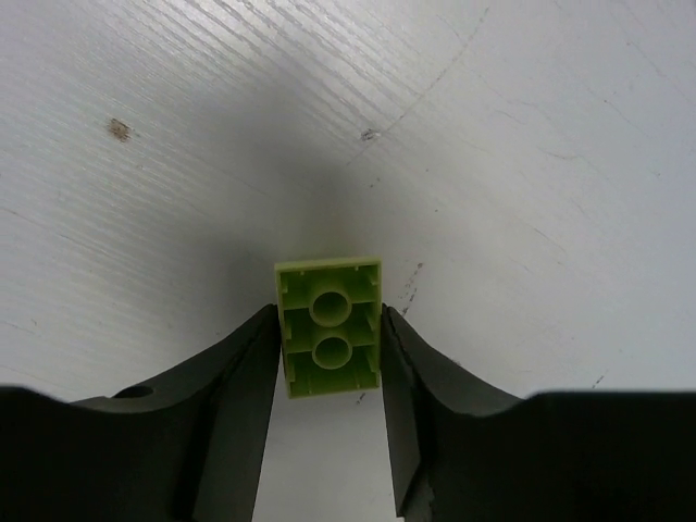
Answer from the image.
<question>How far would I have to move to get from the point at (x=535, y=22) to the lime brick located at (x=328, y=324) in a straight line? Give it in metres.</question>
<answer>0.113 m</answer>
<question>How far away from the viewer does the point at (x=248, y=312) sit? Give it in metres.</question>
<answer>0.152 m</answer>
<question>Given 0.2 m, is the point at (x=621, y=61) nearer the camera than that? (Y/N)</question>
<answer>Y</answer>
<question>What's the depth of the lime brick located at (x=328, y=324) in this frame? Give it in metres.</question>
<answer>0.130 m</answer>
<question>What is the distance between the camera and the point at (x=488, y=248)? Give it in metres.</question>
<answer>0.159 m</answer>
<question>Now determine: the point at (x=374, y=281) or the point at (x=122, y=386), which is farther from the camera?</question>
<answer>The point at (x=122, y=386)</answer>
